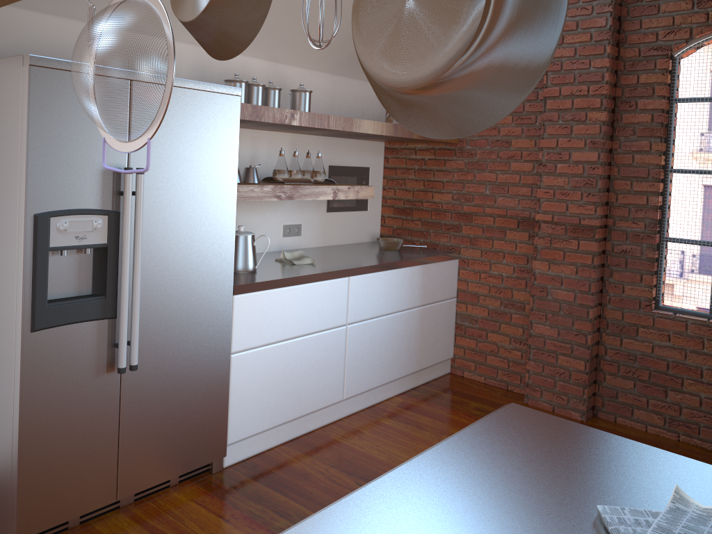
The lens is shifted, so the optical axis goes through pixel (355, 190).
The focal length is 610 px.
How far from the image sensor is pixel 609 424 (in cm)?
359

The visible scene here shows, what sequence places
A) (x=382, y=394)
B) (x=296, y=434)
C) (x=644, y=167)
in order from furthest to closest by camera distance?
1. (x=382, y=394)
2. (x=644, y=167)
3. (x=296, y=434)

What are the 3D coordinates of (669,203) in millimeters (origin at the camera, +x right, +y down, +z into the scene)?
(1865, 79, 3643)

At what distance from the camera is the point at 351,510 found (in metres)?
0.97

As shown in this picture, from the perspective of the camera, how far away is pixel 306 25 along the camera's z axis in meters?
0.72

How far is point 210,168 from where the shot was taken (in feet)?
8.74

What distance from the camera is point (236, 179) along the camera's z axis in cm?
278

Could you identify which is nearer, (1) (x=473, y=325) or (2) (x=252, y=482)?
(2) (x=252, y=482)

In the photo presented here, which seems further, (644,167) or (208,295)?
(644,167)

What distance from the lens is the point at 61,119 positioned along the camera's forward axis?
85.5 inches

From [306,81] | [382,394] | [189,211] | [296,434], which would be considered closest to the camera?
[189,211]

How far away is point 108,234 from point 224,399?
3.23 feet

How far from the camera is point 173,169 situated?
2.53m

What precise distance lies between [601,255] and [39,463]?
3029 millimetres

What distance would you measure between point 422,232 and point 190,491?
2447 mm

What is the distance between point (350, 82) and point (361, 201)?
0.88 metres

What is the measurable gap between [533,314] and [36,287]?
111 inches

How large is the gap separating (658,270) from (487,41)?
3442 mm

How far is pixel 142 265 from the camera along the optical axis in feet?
8.03

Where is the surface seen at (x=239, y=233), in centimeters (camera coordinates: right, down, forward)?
(-60, 23, 314)

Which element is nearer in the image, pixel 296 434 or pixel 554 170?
pixel 296 434

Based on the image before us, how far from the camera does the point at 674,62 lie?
3489mm

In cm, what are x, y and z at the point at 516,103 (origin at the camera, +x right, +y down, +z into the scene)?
(16, -8, 59)
